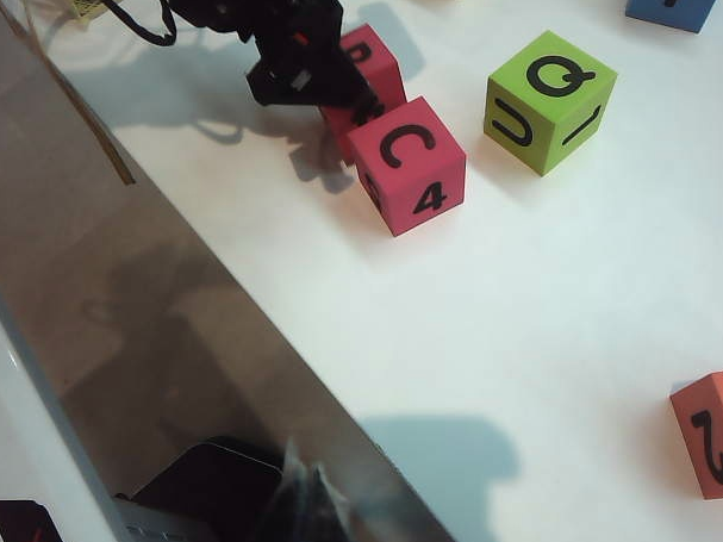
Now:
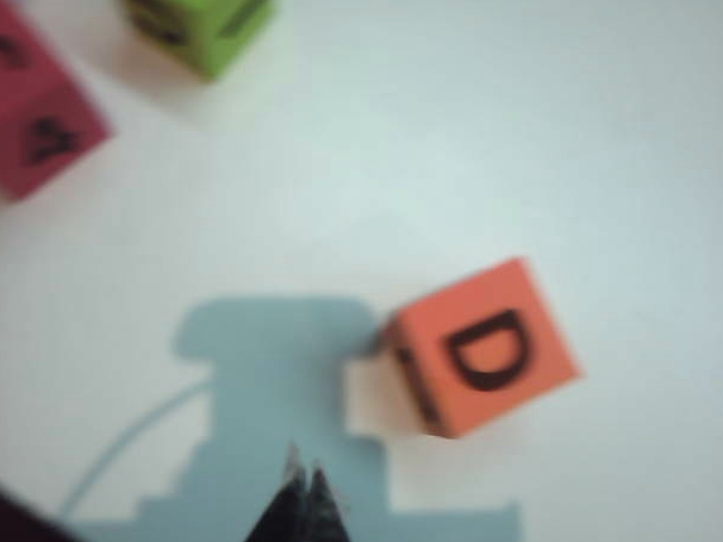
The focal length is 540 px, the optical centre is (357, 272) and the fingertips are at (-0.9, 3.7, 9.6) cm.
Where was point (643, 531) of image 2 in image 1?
out of view
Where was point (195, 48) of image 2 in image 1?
[540, 149]
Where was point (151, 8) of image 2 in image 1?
[514, 117]
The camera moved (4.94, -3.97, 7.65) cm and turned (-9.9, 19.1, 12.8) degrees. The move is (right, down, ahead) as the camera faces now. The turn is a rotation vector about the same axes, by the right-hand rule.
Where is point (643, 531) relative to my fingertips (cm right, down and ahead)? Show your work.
Same point in image 1: out of view, so can't triangulate
Depth by eye ≈ 23.2 cm
Right of the camera = (x - centre x) * depth / focal length = (643 - 357) * 23.2 / 540 = 12.3 cm
Down from the camera = (y - centre y) * depth / focal length = (531 - 272) * 23.2 / 540 = 11.1 cm
Offset = (right, down, depth) - fingertips = (12.3, 11.1, 23.2) - (-0.9, 3.7, 9.6) = (13.2, 7.4, 13.6) cm
Would the fingertips close on that exact spot? no
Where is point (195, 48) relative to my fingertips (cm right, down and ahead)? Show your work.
Same point in image 1: (540, 149)
Lens distortion: small
With the camera's turn undone = (540, 149) rotated by (9.9, -19.1, -12.8) degrees = (317, 35)
Parallax in x = 317 - 195 = 122 px
Pixels from centre = 317 - 357 = -40 px
Depth = (focal length * move right - pixels from centre * move ahead) / parallax = (540 * 4.94 - (-40) * 7.65) / 122 = (2667.6 - (-306)) / 122 = 2973.6 / 122 = 24.4 cm
Right of the camera ≈ -7.2 cm
Down from the camera ≈ -10.0 cm
Offset = (right, down, depth) - fingertips = (-7.2, -10.0, 24.4) - (-0.9, 3.7, 9.6) = (-6.3, -13.7, 14.8) cm
Would the fingertips close on that exact spot? no
